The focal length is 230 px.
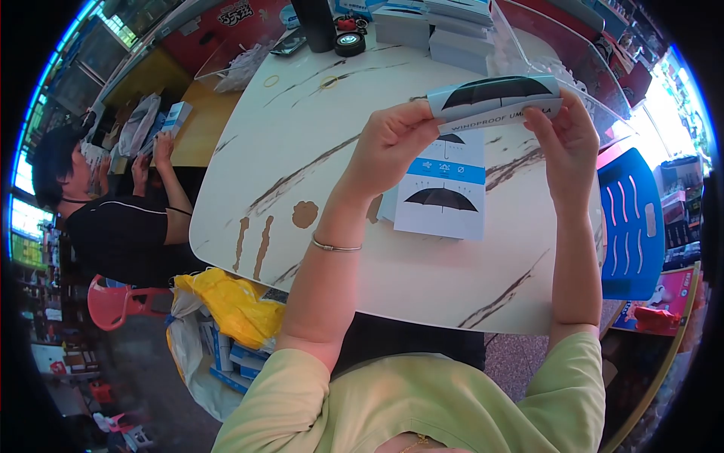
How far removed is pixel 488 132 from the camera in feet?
1.085

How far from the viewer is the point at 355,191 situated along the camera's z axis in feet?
0.685

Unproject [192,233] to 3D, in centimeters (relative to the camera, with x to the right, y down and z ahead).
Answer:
(-33.7, 1.1, 36.3)

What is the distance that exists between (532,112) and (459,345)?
0.402 metres

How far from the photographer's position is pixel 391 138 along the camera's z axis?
0.186m

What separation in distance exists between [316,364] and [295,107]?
1.370 feet

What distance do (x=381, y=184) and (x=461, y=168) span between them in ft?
0.530

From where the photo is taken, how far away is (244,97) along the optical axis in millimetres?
411

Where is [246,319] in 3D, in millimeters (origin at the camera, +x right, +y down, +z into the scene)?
(-165, 127, 277)

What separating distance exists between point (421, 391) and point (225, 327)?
260 millimetres

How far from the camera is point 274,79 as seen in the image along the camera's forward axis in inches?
16.15

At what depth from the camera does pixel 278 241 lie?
0.337 metres

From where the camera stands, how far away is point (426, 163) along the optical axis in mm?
305

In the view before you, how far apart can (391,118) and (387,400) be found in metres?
0.279

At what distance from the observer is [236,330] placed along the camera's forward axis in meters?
0.257

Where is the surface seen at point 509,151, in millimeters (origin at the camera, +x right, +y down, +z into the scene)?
(244, -129, 318)

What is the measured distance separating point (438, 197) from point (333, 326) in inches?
8.36

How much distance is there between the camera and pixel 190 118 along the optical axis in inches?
27.04
